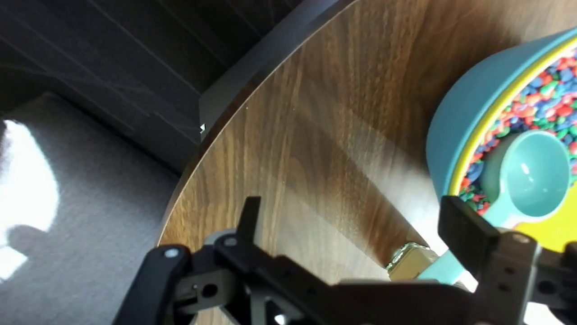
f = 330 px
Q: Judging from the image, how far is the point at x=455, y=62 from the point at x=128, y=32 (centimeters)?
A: About 115.1 centimetres
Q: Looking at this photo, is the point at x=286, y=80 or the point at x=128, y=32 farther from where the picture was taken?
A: The point at x=128, y=32
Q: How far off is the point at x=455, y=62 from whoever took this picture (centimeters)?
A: About 23.5 centimetres
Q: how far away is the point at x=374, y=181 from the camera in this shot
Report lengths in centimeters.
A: About 27.4 centimetres
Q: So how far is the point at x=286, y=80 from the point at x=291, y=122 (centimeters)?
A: About 3.0 centimetres
